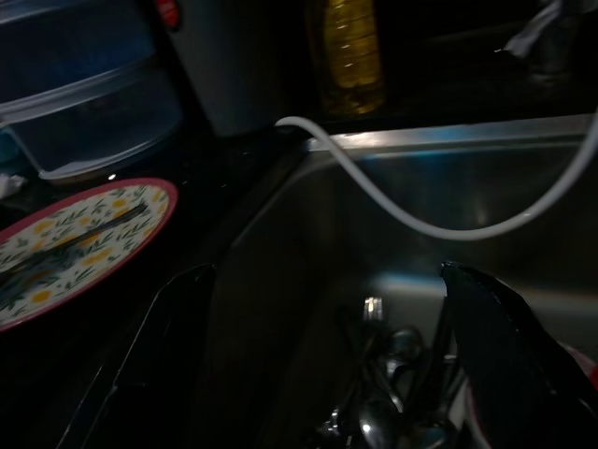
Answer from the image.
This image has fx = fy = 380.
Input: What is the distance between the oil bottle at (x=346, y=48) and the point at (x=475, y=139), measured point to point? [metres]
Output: 0.170 meters
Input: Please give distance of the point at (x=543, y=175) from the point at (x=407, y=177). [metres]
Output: 0.121 meters
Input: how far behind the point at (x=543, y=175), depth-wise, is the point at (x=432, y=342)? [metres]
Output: 0.060 meters
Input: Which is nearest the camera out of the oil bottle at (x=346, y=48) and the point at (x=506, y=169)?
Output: The point at (x=506, y=169)
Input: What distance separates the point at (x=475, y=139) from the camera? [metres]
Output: 0.359 meters
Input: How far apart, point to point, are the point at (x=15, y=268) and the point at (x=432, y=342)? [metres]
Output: 0.402 meters
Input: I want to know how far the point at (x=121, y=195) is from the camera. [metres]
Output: 0.375 meters
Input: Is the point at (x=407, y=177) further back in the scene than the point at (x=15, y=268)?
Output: Yep
